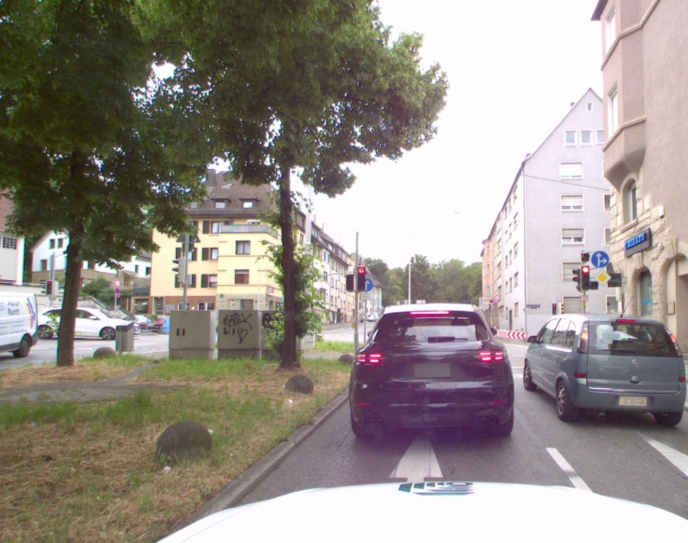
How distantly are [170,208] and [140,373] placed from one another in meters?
3.65

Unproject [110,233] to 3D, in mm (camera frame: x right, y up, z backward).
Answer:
(-4743, 728, -10812)

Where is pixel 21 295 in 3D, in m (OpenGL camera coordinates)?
(-9.23, -0.78, -15.48)

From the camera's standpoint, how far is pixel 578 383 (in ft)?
18.4

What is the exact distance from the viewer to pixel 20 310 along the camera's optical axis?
1532 cm

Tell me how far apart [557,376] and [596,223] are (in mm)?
32230

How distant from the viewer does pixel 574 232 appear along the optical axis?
3382cm

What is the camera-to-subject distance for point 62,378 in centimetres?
995

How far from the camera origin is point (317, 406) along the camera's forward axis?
23.1 ft

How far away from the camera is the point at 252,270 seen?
4990 cm

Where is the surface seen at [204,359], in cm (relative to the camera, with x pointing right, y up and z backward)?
(-324, -214, -1178)

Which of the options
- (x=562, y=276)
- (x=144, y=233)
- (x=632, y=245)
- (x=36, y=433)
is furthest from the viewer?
(x=562, y=276)

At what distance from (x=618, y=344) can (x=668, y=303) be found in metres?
8.53

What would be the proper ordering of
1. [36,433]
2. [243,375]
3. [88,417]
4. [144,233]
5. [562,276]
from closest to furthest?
[36,433], [88,417], [243,375], [144,233], [562,276]

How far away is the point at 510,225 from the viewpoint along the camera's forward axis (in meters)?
44.1

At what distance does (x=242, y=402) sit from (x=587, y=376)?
495 centimetres

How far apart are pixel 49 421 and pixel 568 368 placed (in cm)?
630

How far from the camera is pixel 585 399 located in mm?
5568

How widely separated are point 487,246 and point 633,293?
164ft

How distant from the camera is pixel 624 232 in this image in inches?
602

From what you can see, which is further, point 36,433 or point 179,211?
point 179,211

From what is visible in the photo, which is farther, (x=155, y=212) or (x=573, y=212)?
(x=573, y=212)

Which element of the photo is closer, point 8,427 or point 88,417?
point 8,427
